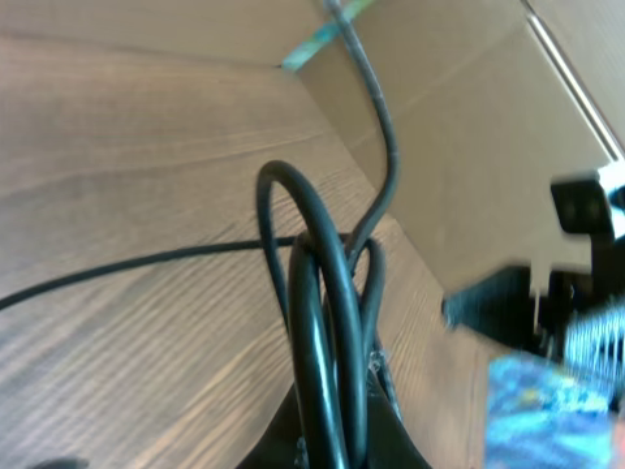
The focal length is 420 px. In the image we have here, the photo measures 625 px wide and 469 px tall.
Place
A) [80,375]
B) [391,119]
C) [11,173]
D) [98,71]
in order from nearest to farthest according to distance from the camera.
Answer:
[80,375] < [11,173] < [98,71] < [391,119]

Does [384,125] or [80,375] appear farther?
[384,125]

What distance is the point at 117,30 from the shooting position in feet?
1.68

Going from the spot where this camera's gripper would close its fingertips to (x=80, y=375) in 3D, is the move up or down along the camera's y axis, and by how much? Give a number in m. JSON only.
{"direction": "down", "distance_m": 0.066}

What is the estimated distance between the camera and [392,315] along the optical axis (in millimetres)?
705

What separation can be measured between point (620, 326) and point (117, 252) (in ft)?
1.22

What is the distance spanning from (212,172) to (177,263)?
0.518 ft

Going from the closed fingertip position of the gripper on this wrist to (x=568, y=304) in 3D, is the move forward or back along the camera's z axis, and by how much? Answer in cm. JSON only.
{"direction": "forward", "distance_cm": 18.4}

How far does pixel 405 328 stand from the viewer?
0.72 metres

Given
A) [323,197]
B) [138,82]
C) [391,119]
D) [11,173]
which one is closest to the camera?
[11,173]

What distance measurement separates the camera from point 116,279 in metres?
0.37

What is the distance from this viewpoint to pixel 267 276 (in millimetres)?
516

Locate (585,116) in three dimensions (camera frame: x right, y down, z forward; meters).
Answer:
(0.512, -0.222, 0.752)

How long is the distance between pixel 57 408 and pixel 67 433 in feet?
0.06

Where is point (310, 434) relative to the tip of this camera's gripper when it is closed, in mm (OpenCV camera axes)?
(-7, -5, -34)

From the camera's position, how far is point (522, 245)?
864 millimetres

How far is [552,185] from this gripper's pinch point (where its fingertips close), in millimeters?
249

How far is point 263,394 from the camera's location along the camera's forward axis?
0.42 m

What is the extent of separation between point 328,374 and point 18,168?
383 millimetres

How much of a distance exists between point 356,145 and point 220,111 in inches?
15.42

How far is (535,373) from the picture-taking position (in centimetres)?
95.0

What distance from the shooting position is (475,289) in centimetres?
28.3

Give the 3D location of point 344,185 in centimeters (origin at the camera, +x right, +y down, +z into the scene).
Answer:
(6.4, -9.6, 83.2)

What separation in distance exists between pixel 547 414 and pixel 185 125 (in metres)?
1.00

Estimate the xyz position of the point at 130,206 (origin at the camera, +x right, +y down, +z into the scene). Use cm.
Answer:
(-17.4, -2.7, 42.1)

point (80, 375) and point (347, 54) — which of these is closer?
point (80, 375)

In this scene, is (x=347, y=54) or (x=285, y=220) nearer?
(x=285, y=220)
